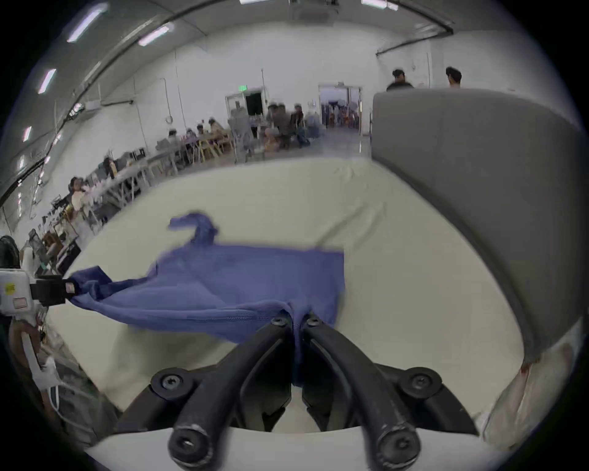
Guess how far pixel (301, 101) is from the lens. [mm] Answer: 5174 mm
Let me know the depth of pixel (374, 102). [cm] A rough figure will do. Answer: 87 cm
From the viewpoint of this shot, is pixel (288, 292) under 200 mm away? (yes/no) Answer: no
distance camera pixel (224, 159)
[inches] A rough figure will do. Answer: 153 in
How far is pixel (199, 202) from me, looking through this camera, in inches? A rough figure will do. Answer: 30 in
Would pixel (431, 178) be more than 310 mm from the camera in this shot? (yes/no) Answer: yes
